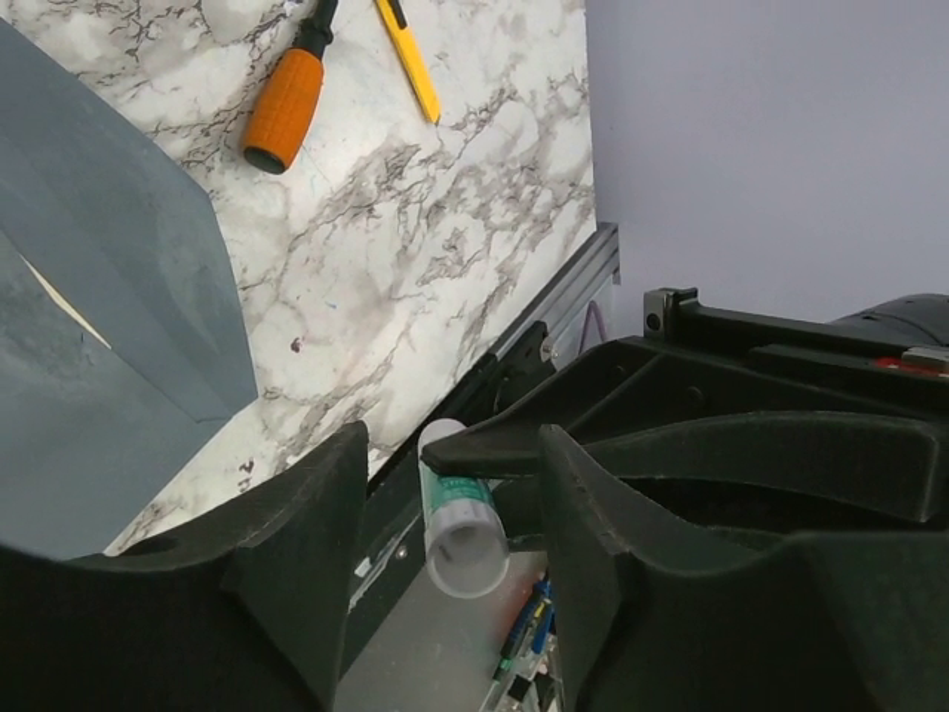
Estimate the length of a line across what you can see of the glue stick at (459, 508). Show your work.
True span ≈ 1.8 cm
Edge pixels: (422, 514), (493, 504)
Apparent span = √((493 - 422)² + (514 - 504)²) = 72 px
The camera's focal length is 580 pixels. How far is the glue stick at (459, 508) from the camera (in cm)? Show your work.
Distance from the camera = focal length × true span / apparent span = 580 × 1.8 / 72 = 14.5 cm
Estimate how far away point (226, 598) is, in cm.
6.4
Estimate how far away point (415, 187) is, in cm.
42.8
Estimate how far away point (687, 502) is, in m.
0.157
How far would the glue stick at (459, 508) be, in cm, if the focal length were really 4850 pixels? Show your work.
Distance from the camera = focal length × true span / apparent span = 4850 × 1.8 / 72 = 121.2 cm
